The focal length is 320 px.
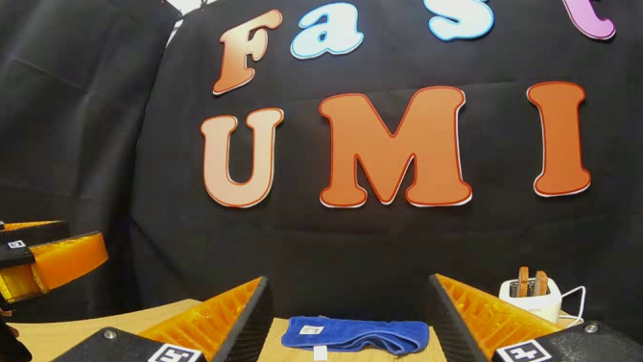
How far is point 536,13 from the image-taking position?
1.819 feet

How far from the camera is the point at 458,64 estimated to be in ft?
2.097

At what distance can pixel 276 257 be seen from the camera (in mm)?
775

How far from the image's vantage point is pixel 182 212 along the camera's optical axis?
895mm

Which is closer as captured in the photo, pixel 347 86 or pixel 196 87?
pixel 347 86

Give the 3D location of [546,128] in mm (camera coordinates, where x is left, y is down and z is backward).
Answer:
(-493, -117, -530)

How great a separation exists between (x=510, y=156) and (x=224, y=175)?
2.441 feet

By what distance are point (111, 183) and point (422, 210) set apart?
1.004 meters

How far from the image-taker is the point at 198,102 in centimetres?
95.7

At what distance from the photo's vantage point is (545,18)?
21.35 inches

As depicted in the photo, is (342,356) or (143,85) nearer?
(342,356)

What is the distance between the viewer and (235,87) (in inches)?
35.54

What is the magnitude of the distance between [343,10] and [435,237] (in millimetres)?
782

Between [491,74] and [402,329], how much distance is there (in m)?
0.725

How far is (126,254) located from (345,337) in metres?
0.839

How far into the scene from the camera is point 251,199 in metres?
0.805

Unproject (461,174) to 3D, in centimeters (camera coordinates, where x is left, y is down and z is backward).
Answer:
(-30.2, -1.1, -61.6)

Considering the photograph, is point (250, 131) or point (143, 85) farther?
point (143, 85)

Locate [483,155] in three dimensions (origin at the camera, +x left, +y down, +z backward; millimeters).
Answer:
(-350, -56, -597)

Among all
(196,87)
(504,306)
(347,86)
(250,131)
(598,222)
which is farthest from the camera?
(196,87)

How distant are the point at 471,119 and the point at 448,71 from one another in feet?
0.499

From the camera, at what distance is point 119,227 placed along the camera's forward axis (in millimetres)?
932

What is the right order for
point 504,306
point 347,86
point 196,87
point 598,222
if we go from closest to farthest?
point 504,306
point 598,222
point 347,86
point 196,87
